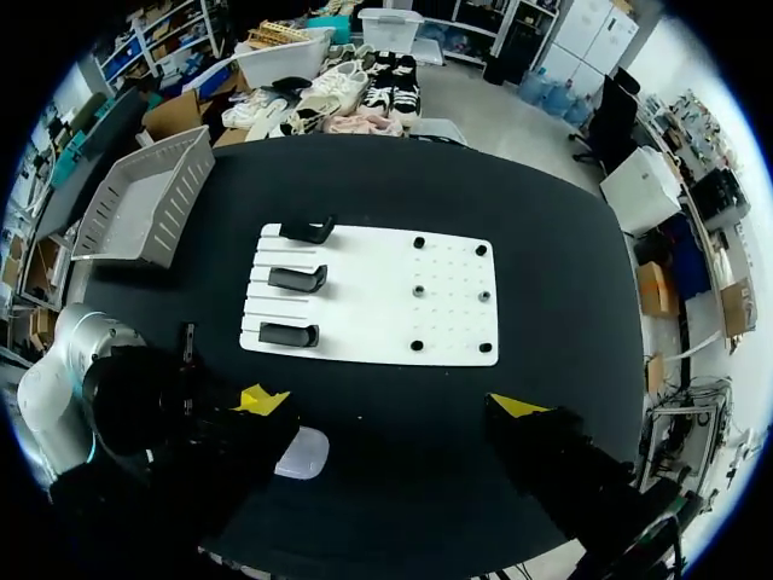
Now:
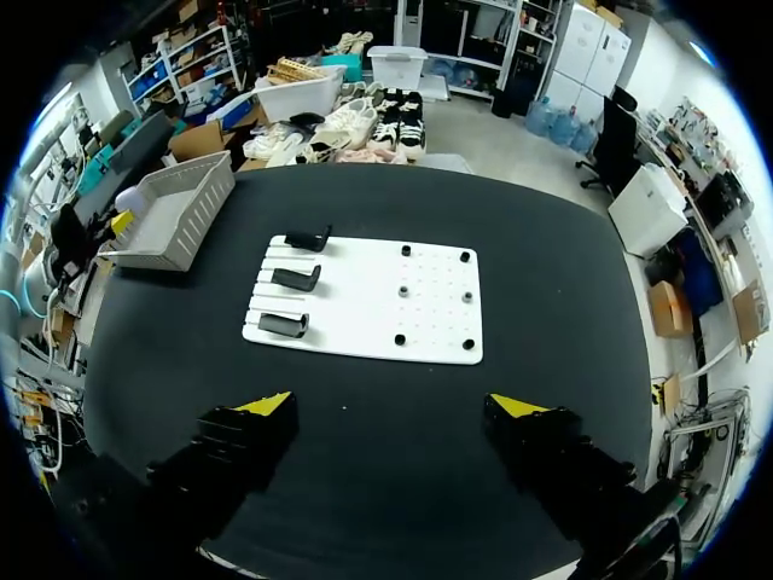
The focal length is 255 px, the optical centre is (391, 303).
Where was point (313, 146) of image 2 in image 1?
[299, 113]
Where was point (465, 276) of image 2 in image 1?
[481, 271]
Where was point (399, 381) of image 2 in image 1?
[416, 387]
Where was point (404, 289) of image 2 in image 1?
[419, 288]
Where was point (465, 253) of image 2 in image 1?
[481, 245]
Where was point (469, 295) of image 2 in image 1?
[486, 294]
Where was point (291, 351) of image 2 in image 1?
[298, 359]
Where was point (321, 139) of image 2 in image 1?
[309, 105]
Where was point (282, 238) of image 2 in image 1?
[275, 228]
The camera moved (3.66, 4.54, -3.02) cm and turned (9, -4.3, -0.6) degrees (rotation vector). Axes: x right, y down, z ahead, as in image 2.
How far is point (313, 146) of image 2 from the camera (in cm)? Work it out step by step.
Match in image 1: (299, 113)
Lens distortion: too large to triangulate
Depth ≈ 67.4 cm
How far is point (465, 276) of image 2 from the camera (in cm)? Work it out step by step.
Match in image 1: (481, 271)
Lens distortion: small
Without the rotation = (481, 271) rotated by (-9, 4.3, 0.6) degrees = (503, 312)
Disparity in x = 503 - 465 = 38 px
Pixels from centre = 503 - 391 = 112 px
Depth = (focal length · move right - pixels from centre · move ahead) / disparity = (255 · 3.66 - 112 · (-3.02)) / 38 = (933.3 - (-338.24)) / 38 = 1271.54 / 38 = 33.5 cm
